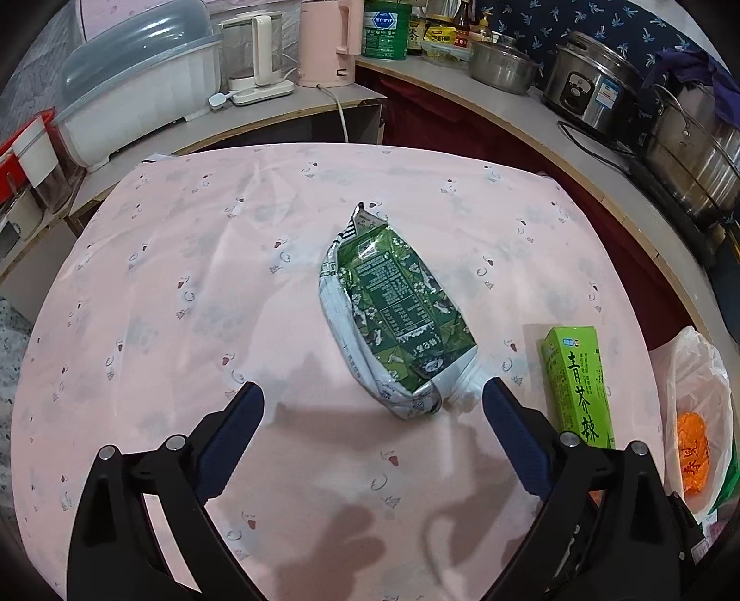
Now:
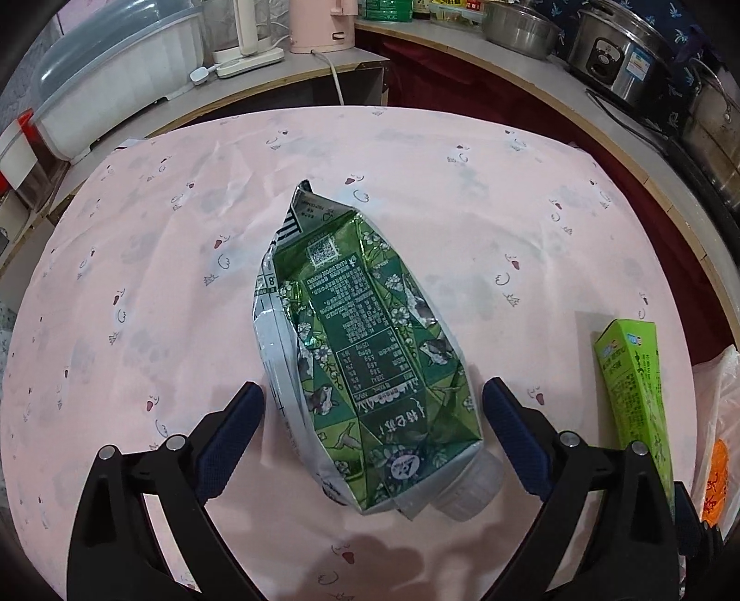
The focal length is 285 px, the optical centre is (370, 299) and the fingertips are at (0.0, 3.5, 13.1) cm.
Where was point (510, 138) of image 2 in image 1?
[488, 172]
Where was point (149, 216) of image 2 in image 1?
[203, 221]
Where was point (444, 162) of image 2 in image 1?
[438, 192]
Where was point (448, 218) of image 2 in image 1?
[442, 232]
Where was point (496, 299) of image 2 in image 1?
[478, 284]
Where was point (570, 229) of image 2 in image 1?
[532, 239]
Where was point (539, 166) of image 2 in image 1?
[510, 193]
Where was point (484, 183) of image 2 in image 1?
[468, 208]
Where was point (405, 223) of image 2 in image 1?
[414, 234]
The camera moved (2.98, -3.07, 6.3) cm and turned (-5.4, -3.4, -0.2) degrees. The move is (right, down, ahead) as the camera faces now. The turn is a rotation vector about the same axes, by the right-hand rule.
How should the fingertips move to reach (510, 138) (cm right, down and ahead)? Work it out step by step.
In image 1: (488, 172)
Lens distortion: too large to triangulate
Depth by eye ≈ 20.9 cm
Right of the camera ≈ 12.9 cm
Down from the camera ≈ -14.9 cm
Offset = (right, down, depth) − fingertips = (12.9, -14.9, 20.9) − (0.0, 3.5, 13.1) = (12.9, -18.4, 7.8) cm
Is that point where the fingertips would close? no
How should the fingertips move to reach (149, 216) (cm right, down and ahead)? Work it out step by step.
In image 1: (203, 221)
Lens distortion: too large to triangulate
Depth by eye ≈ 16.6 cm
Right of the camera ≈ -17.4 cm
Down from the camera ≈ -6.6 cm
Offset = (right, down, depth) − fingertips = (-17.4, -6.6, 16.6) − (0.0, 3.5, 13.1) = (-17.4, -10.1, 3.5) cm
Is that point where the fingertips would close? no
